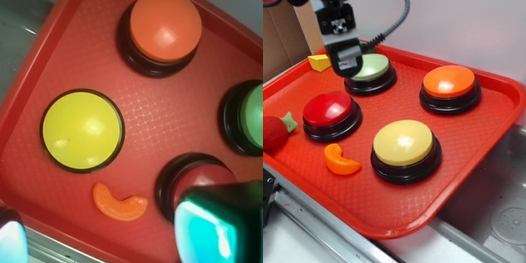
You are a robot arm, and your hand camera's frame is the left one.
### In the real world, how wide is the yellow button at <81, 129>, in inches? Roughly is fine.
3 in.

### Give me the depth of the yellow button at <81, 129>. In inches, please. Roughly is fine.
7 in.

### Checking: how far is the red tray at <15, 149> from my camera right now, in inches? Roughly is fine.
8 in.

